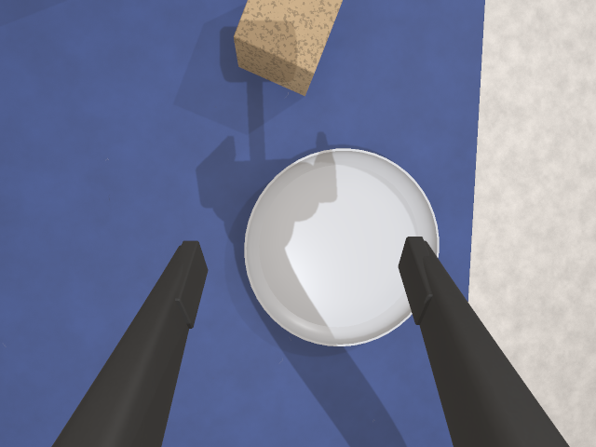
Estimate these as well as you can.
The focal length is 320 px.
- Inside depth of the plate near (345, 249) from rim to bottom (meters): 0.018
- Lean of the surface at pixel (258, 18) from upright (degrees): 90
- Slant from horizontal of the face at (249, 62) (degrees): 90
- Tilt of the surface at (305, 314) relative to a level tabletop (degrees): 1
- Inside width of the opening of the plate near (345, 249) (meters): 0.228
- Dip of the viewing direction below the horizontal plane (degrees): 83
